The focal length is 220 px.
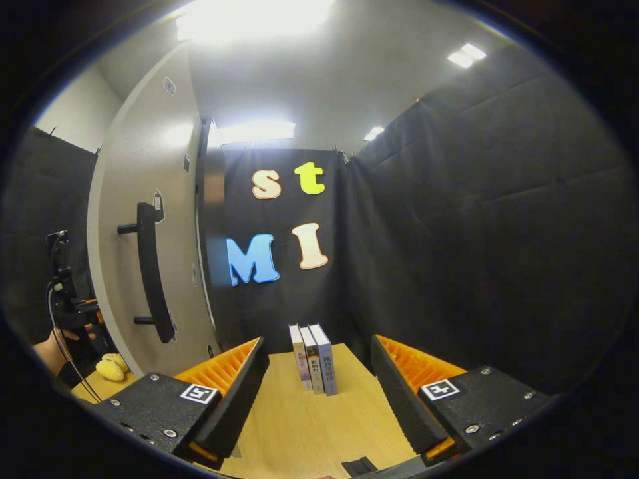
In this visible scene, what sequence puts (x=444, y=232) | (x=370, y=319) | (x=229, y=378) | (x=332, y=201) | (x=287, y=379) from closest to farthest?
(x=229, y=378) → (x=287, y=379) → (x=444, y=232) → (x=370, y=319) → (x=332, y=201)

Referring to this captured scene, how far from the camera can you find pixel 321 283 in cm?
124.1

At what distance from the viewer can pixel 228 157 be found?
1308 mm

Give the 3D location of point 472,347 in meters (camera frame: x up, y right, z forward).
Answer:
(-0.424, 0.542, 0.513)

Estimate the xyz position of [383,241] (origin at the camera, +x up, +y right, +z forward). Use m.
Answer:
(-0.013, 0.341, 1.099)

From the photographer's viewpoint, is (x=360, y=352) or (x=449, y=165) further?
(x=360, y=352)

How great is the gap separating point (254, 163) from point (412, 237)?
1.151 meters

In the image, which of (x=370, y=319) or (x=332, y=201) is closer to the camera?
(x=370, y=319)

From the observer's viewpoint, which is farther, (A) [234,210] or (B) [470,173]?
(A) [234,210]

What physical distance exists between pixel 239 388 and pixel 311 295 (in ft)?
3.816

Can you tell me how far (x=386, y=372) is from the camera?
10.1cm

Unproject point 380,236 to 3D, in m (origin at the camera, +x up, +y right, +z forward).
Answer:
(0.019, 0.331, 1.128)

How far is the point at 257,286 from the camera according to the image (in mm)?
1154

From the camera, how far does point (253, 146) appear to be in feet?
4.705

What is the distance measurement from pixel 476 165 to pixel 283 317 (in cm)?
123.6

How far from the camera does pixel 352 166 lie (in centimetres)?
147.5

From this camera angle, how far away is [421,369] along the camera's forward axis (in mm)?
87

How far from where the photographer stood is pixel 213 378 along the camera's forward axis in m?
0.081

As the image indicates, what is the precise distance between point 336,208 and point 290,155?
1.924 feet

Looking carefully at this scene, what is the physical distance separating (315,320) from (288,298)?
0.217m

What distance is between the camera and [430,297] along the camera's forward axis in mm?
760

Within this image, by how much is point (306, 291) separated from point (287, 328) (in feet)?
0.904

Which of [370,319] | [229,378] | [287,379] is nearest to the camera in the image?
[229,378]
